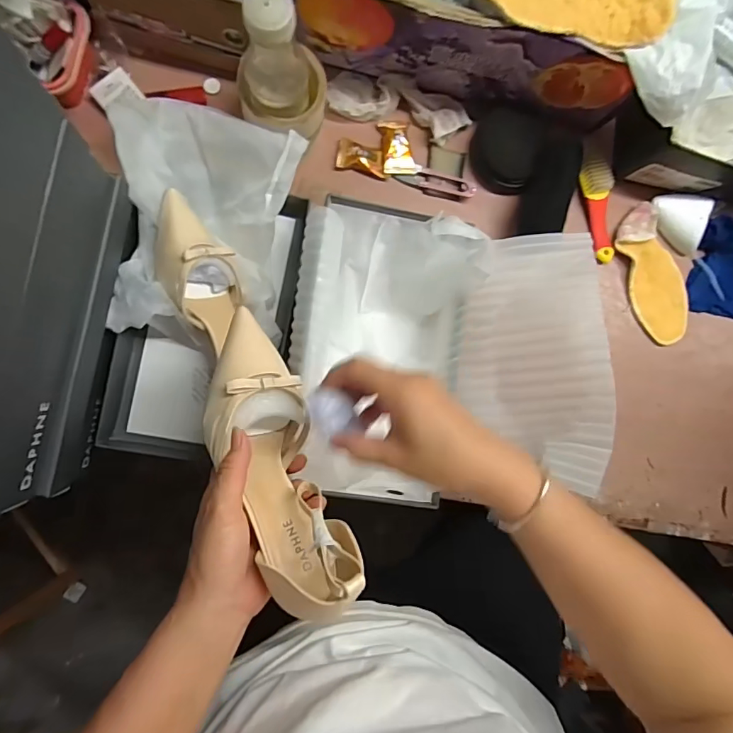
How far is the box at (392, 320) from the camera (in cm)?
50.0
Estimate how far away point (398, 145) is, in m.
0.566
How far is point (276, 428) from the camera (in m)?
0.325
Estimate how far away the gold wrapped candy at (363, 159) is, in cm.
57.2
